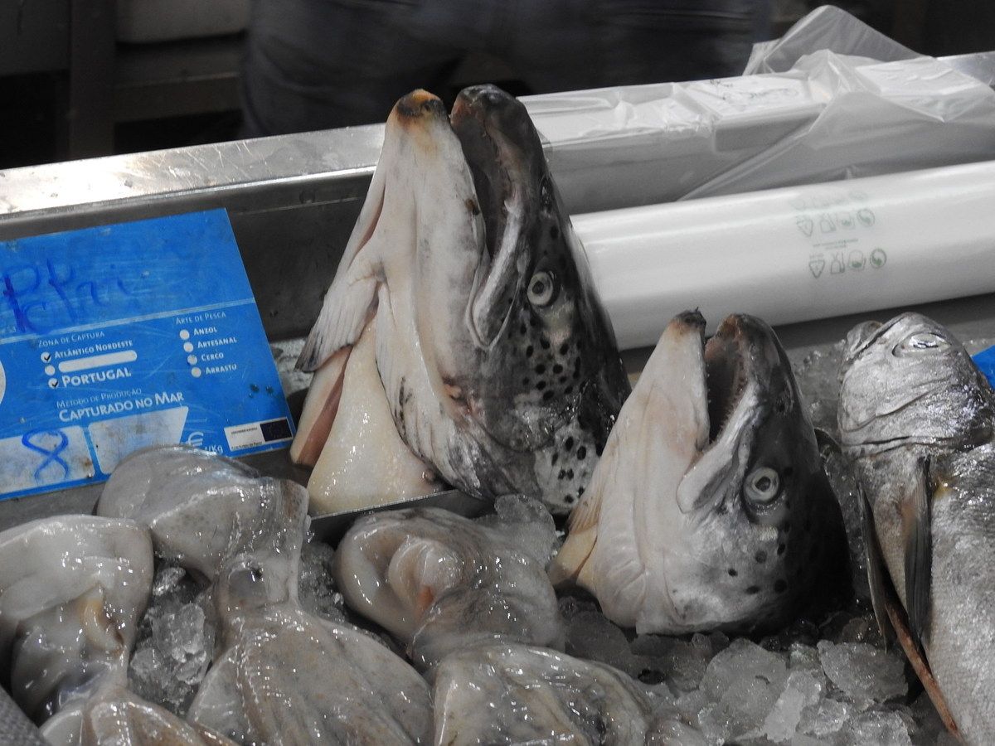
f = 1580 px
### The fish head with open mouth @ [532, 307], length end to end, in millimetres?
Roughly 190mm

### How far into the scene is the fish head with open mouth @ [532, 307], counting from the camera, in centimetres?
Roughly 69.9cm

